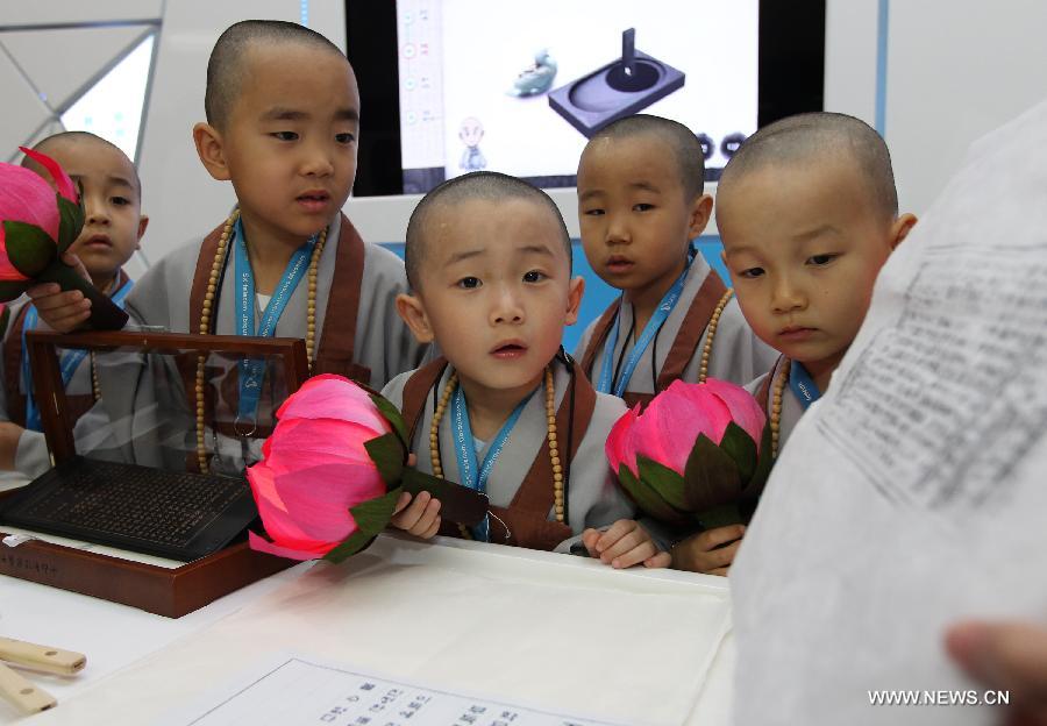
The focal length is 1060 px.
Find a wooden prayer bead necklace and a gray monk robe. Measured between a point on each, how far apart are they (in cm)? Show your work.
Wooden prayer bead necklace: at (212, 304), depth ≈ 117.2 cm
Gray monk robe: at (178, 307), depth ≈ 120.3 cm
Gap across the image ≈ 4.7 cm
Depth gap = 120.3 − 117.2 = 3.1 cm
Straight-line distance = √(gap across the image² + depth gap²) = √(4.7² + 3.1²) = 5.6 cm
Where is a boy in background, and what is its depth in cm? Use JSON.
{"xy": [272, 233], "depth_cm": 121.8}
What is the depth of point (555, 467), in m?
0.97
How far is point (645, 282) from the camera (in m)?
1.34
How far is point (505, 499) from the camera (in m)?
0.97
